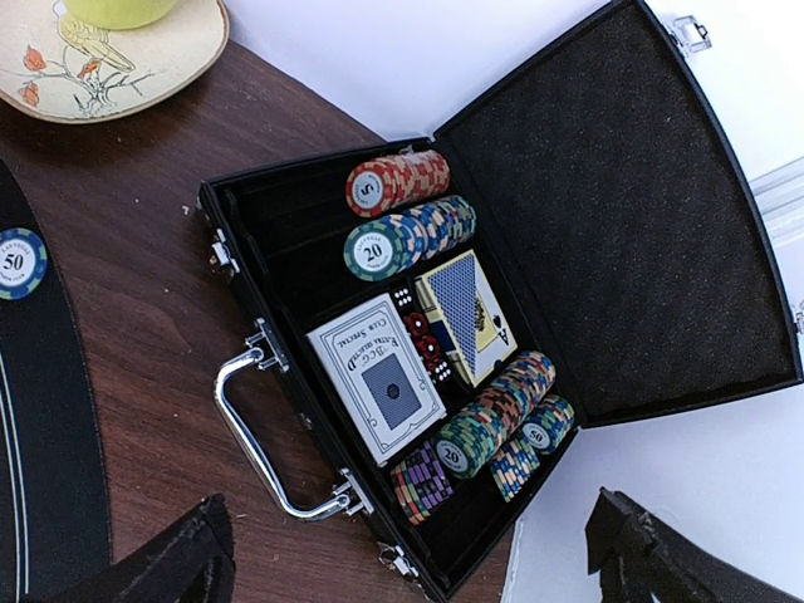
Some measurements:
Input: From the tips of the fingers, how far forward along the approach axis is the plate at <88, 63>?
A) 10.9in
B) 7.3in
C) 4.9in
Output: B)
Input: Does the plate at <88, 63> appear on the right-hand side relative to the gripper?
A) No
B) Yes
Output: A)
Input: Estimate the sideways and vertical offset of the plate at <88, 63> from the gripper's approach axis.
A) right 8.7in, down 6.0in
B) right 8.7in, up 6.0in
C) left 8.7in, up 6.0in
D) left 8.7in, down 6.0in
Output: C)
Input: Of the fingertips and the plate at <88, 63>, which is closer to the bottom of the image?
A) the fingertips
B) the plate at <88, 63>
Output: A)
